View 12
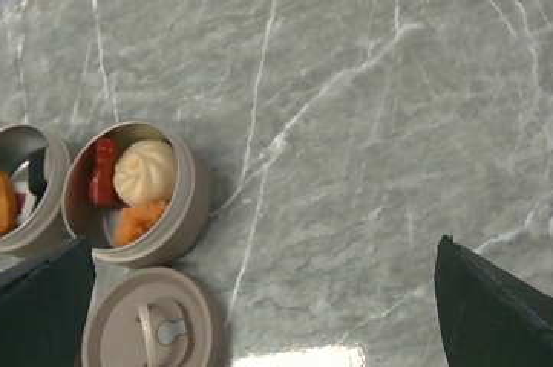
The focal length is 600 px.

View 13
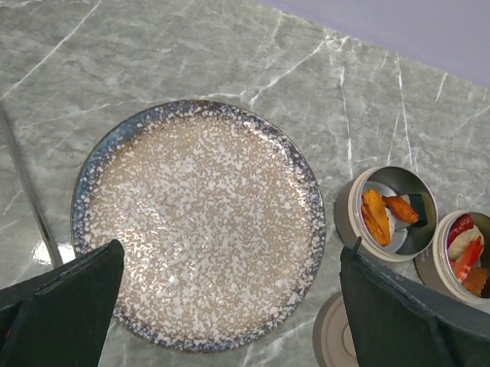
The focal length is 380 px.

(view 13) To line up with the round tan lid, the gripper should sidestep right.
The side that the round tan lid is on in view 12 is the left.
